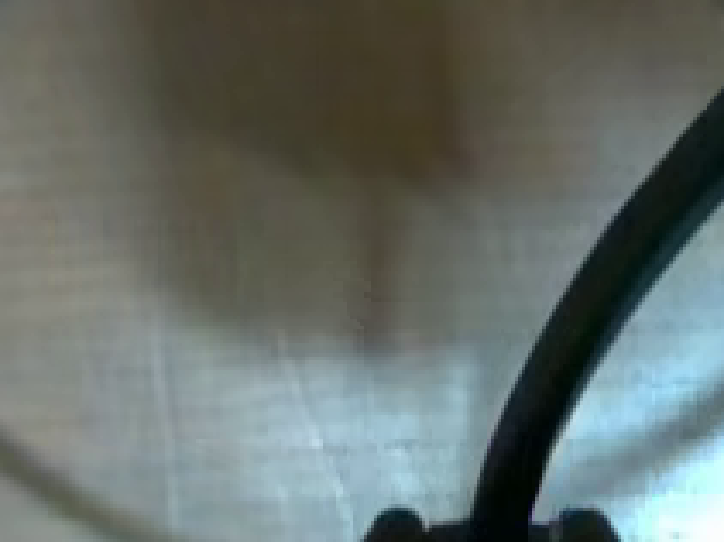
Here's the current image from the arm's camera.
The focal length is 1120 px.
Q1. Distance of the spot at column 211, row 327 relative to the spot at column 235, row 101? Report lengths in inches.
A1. 1.1

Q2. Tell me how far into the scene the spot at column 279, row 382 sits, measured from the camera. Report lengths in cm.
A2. 14.3

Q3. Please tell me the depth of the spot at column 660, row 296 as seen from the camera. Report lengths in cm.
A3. 13.3

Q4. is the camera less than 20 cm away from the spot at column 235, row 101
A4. yes

